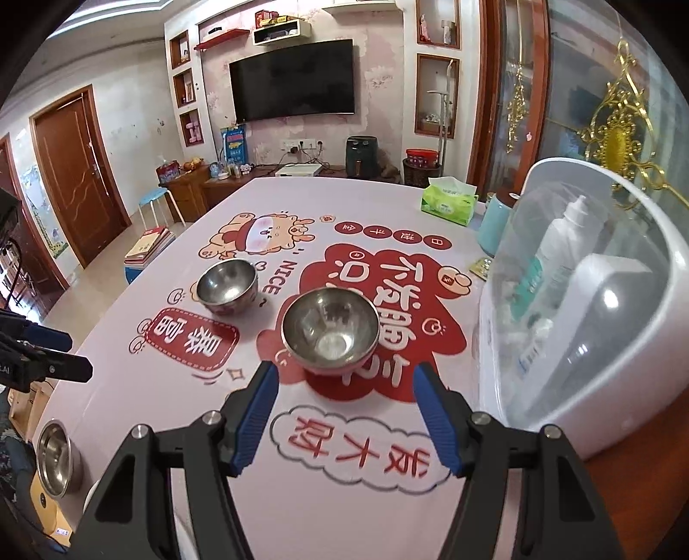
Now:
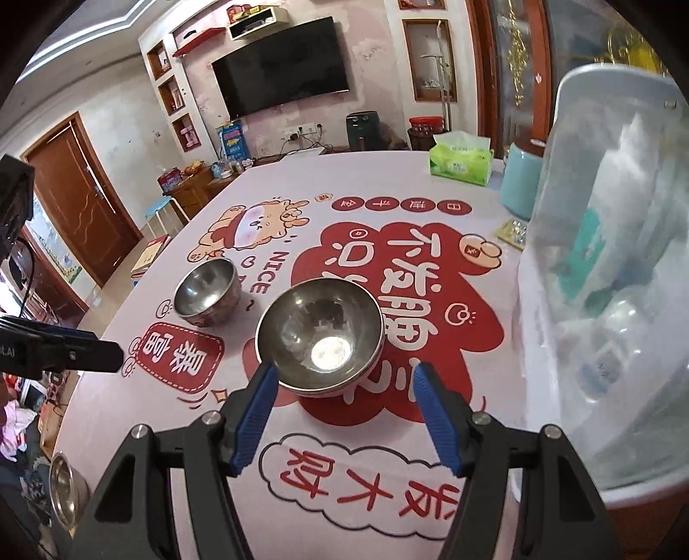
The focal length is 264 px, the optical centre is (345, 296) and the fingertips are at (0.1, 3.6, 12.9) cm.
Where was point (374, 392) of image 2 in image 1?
[366, 378]
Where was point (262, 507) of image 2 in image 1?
[272, 466]
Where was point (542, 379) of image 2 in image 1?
[491, 374]
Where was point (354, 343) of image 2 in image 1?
[355, 340]
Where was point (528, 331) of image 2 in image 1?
[483, 342]
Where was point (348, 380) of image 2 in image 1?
[347, 367]
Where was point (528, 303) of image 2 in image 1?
[484, 321]
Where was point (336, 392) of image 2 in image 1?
[337, 375]
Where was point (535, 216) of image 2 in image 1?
[497, 257]
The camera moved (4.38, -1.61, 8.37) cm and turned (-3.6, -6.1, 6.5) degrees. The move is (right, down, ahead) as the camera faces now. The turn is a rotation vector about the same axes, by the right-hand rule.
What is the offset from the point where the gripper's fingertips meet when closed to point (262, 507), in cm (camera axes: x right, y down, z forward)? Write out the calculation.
Match in image 1: (272, 466)
Lens distortion: too large to triangulate
Depth ≈ 18.4 cm
Right of the camera ≈ -8.0 cm
Down from the camera ≈ 20.3 cm
From the fingertips = (right, down, depth) - fingertips = (-8.0, 20.3, 18.4) - (0.1, 3.6, 12.9) = (-8.1, 16.7, 5.5) cm
If I closed now, would that point be between the fingertips? no
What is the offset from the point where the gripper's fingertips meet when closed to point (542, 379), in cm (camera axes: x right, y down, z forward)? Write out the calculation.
Match in image 1: (491, 374)
Lens distortion: too large to triangulate
Depth ≈ 12.9 cm
Right of the camera ≈ 12.7 cm
Down from the camera ≈ 5.3 cm
From the fingertips = (right, down, depth) - fingertips = (12.7, 5.3, 12.9) - (0.1, 3.6, 12.9) = (12.6, 1.7, 0.0) cm
If I closed now, would that point be between the fingertips? no
